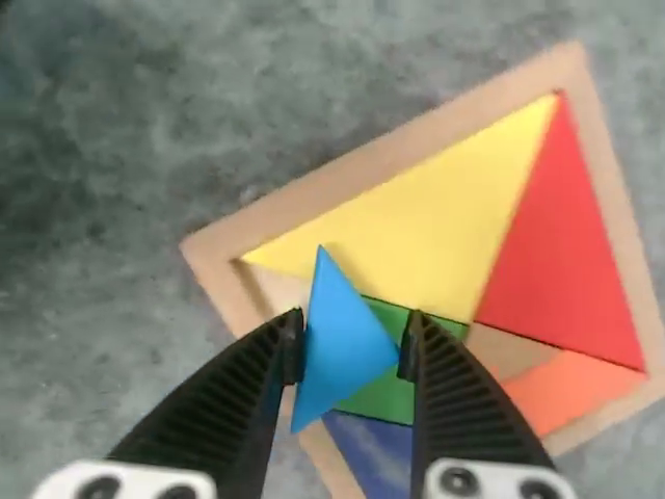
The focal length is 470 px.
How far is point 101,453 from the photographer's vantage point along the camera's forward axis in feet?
0.450

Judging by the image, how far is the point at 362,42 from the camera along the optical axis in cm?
12.6

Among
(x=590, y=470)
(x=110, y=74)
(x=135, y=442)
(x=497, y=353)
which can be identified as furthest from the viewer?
(x=590, y=470)

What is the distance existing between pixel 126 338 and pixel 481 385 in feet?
0.314

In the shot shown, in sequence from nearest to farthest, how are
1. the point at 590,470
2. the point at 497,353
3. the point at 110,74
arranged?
the point at 110,74 → the point at 497,353 → the point at 590,470

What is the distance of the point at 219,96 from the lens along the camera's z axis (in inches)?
4.79

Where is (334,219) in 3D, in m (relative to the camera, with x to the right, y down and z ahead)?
(-0.002, -0.008, 0.125)

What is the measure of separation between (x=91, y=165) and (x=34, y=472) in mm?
90

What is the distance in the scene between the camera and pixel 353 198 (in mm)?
125

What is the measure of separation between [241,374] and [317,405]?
0.092 ft

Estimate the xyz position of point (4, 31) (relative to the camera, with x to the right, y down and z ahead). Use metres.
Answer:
(-0.080, -0.052, 0.110)

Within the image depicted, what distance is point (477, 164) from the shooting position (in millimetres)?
129

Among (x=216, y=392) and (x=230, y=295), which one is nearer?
(x=216, y=392)

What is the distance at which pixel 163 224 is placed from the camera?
4.97 inches

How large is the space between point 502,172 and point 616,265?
0.049 m

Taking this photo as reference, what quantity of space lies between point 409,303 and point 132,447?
0.265 feet

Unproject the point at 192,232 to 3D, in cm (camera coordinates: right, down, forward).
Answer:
(-4.1, -0.5, 12.8)

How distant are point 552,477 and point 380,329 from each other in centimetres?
5.2

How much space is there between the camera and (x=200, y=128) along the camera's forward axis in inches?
4.83

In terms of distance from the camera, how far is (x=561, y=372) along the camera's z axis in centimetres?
14.9

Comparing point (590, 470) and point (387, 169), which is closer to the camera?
point (387, 169)

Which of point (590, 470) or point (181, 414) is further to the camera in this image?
point (590, 470)

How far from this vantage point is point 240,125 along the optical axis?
12.4cm
